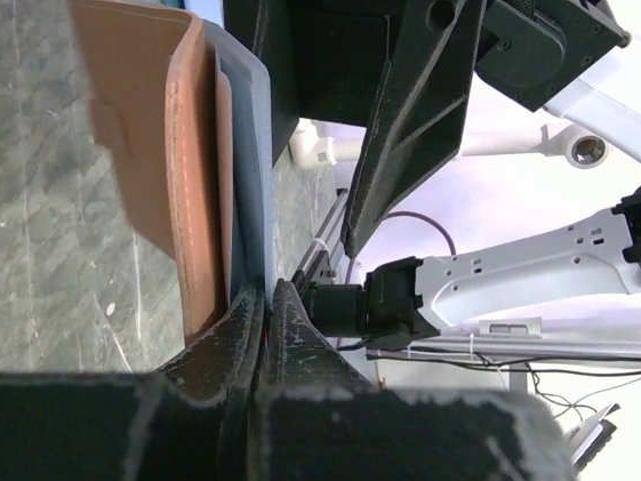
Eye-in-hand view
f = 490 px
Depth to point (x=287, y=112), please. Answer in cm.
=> That's 20.8 centimetres.
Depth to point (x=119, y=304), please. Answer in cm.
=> That's 28.0 centimetres.
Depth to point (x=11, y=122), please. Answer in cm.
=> That's 21.5 centimetres.
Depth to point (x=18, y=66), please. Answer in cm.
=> That's 22.0 centimetres.
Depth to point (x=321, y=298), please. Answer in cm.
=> That's 56.5 centimetres.
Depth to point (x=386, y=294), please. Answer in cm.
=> That's 53.2 centimetres.
